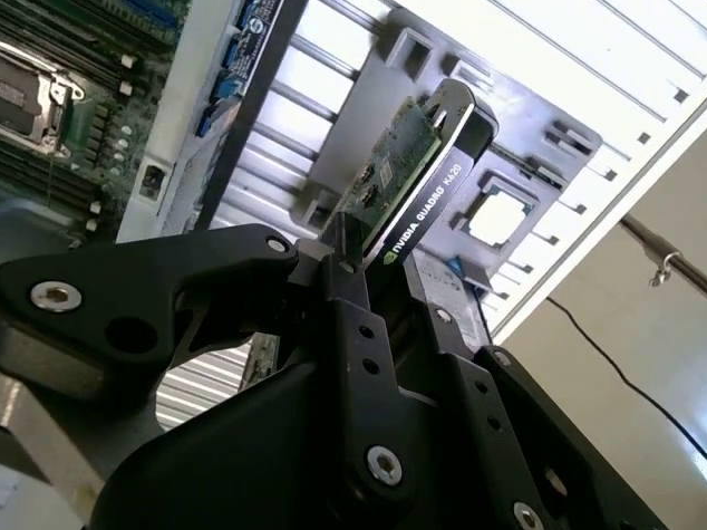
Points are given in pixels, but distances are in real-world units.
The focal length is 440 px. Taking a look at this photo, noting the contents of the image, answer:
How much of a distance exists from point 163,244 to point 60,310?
2.7 centimetres

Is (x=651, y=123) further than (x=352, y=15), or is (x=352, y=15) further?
(x=651, y=123)

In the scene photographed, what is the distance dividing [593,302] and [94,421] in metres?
1.700

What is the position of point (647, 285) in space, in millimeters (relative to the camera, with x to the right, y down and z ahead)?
(995, 68, 1483)

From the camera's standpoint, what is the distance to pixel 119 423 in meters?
0.064

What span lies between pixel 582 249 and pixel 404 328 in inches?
15.65

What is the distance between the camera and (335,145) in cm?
39.4

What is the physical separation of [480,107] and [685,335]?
76.11 inches

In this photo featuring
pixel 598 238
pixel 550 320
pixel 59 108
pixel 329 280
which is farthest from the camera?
pixel 550 320

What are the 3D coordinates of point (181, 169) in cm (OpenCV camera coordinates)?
(-9.9, -5.5, 25.2)

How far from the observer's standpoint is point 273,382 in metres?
0.078

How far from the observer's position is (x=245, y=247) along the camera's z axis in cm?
10.0

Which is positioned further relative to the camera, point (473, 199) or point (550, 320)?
point (550, 320)

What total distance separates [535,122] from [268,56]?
23.0cm

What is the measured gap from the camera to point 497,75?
1.182 ft

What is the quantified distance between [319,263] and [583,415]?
205.6 cm

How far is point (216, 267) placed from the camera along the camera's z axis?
90 mm

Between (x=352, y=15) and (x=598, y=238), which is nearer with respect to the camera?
(x=352, y=15)

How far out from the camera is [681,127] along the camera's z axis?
1.274 ft

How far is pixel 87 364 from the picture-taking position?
60mm

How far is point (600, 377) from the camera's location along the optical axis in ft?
5.627

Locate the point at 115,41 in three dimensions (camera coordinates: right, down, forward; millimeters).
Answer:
(-182, -170, 332)

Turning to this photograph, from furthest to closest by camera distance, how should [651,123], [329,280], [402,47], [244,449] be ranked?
[651,123], [402,47], [329,280], [244,449]
